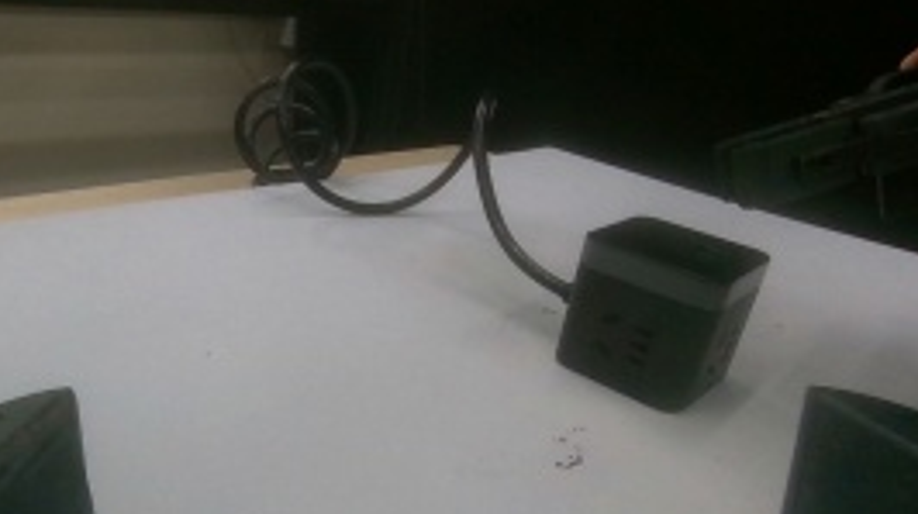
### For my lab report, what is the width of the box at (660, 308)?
0.07 m.

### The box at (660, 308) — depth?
0.28 m.

